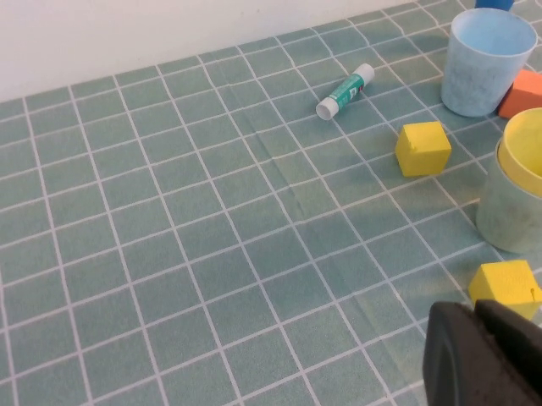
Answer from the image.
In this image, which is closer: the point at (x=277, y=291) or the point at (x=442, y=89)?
point at (x=277, y=291)
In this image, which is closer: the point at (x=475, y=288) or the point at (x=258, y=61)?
point at (x=475, y=288)
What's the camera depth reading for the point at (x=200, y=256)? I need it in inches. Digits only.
16.9
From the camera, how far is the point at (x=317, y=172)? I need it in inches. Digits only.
19.1
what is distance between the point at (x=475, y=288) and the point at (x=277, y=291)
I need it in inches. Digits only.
6.0
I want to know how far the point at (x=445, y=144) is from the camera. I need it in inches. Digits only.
18.0
